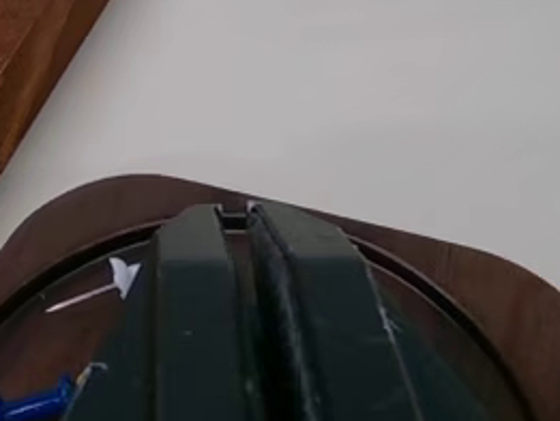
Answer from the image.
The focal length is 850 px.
Q1. Distance of pixel x=284, y=340 from the lens?
A1. about 0.074 meters

Q2. closer to camera: pixel x=239, y=1 or pixel x=50, y=419?
A2. pixel x=50, y=419

Q3. What distance separates pixel x=63, y=119 from the camera?
A3. about 0.160 meters

Q4. Does pixel x=505, y=295 sit beyond the 0.2 meters mark from the camera?
A4. no

Q5. Which sits further from the lens, pixel x=35, y=177 or pixel x=22, y=230?
A5. pixel x=35, y=177

Q6. Q: distance between pixel x=239, y=1 and pixel x=63, y=119?
A6. about 0.045 meters

